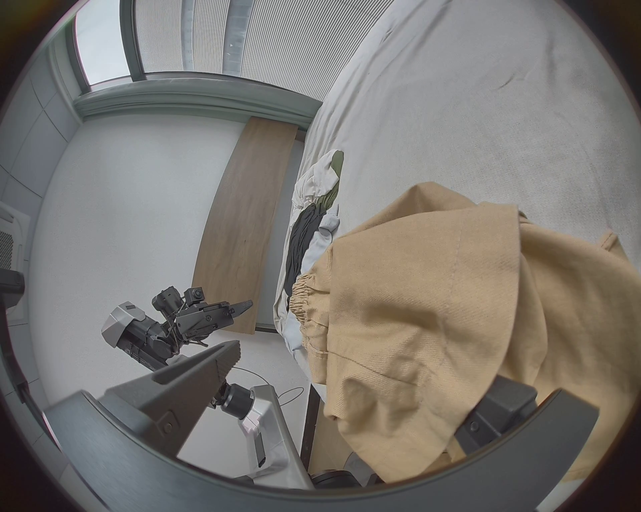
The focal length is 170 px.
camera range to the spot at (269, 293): 95.6 cm
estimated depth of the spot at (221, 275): 87.5 cm
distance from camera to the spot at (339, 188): 42.0 cm
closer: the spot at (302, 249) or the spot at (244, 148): The spot at (302, 249)
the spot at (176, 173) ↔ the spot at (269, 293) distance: 102.2 cm
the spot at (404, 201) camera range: 12.8 cm
